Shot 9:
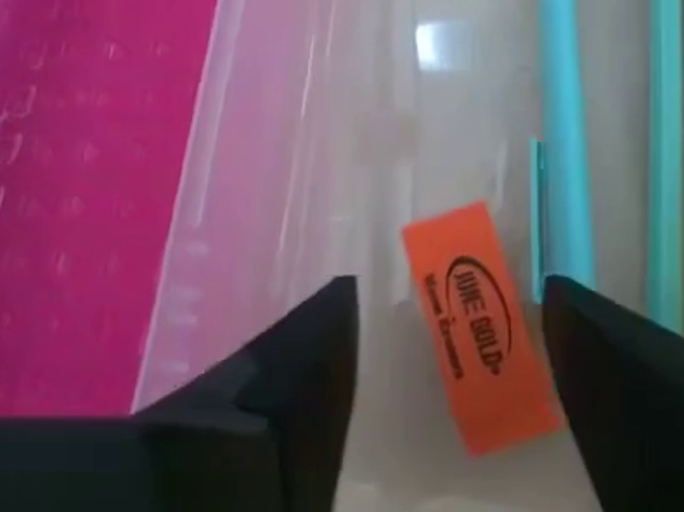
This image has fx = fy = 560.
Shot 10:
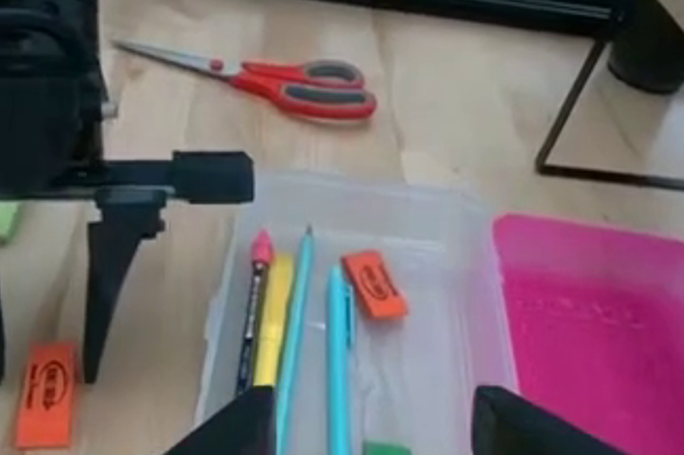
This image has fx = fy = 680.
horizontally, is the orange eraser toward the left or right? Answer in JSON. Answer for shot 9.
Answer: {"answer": "right"}
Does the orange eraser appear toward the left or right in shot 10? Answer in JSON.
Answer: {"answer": "left"}
